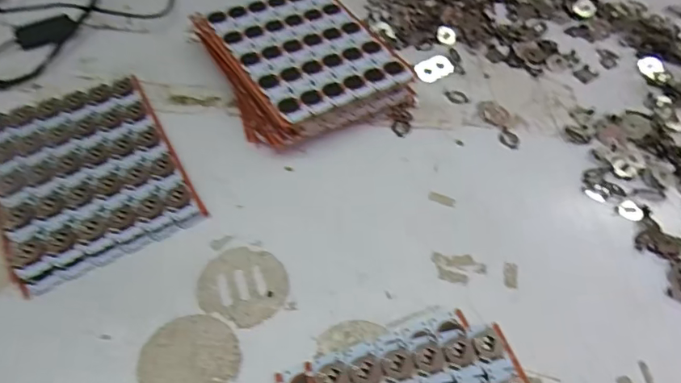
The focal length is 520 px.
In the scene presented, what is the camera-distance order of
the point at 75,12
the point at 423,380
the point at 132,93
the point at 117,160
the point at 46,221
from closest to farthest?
the point at 423,380
the point at 46,221
the point at 117,160
the point at 132,93
the point at 75,12

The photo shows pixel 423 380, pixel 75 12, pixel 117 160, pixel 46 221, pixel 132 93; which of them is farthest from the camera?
pixel 75 12

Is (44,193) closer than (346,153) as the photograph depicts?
Yes

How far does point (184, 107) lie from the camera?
414 mm

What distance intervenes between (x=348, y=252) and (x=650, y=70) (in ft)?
1.143

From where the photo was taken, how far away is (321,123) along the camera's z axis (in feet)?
1.242

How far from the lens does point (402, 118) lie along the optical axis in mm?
422

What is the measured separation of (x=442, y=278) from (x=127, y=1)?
15.67 inches

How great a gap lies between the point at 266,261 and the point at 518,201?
0.605 feet

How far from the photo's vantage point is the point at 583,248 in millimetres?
349

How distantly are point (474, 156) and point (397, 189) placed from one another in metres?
0.072

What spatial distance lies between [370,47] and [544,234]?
19.5cm

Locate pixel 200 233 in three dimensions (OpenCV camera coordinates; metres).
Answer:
(-0.092, 0.028, 0.340)

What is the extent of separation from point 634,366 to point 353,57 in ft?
0.923

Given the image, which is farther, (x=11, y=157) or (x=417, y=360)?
(x=11, y=157)

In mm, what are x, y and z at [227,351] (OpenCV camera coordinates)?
(-64, 91, 292)

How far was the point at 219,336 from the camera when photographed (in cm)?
29.7

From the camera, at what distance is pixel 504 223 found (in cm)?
36.1

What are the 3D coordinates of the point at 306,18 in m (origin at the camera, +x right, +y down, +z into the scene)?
(-0.028, -0.145, 0.436)

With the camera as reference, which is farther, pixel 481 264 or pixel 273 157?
pixel 273 157

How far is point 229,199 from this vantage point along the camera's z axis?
362 millimetres

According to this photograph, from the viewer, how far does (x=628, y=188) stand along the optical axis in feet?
1.273

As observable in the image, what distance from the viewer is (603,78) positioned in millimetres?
472
